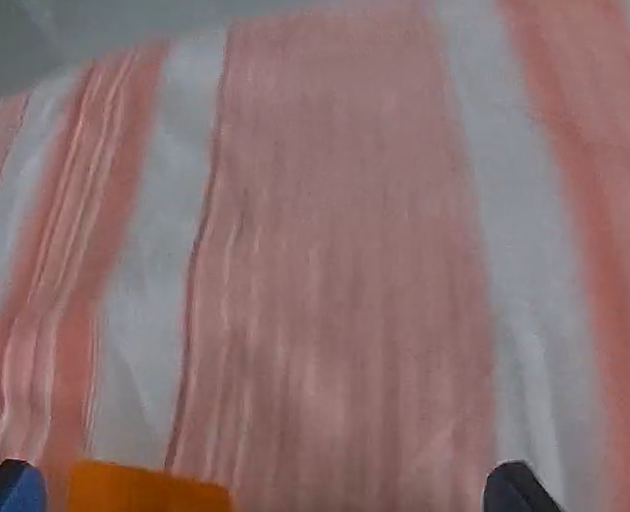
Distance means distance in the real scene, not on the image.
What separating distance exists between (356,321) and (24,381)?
0.101 metres

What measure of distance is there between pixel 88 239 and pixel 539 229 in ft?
0.452

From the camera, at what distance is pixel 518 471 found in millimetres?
101

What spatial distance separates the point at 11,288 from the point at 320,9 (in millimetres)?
157

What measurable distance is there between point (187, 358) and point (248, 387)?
0.020 metres

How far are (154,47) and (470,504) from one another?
213mm

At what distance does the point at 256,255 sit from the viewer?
0.529 ft

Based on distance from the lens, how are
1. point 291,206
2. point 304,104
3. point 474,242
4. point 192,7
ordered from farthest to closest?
point 192,7 → point 304,104 → point 291,206 → point 474,242

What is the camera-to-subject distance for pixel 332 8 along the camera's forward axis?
0.712 feet

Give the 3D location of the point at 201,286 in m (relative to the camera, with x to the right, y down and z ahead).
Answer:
(-0.031, 0.008, 0.160)

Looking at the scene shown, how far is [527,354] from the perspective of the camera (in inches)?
5.04

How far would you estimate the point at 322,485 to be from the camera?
0.123 meters

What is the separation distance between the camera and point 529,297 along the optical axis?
0.135 metres

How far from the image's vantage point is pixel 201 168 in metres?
0.186

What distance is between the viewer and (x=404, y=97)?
18.1 centimetres

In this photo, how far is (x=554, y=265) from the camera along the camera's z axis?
5.44 inches

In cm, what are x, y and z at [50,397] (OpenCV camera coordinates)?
(-7.6, 4.0, 15.2)

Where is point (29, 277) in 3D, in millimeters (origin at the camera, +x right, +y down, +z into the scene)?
(-96, 6, 180)

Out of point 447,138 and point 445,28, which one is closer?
point 447,138

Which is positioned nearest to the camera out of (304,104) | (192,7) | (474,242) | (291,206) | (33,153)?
(474,242)

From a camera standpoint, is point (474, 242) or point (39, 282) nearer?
point (474, 242)

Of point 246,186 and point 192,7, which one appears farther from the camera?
point 192,7
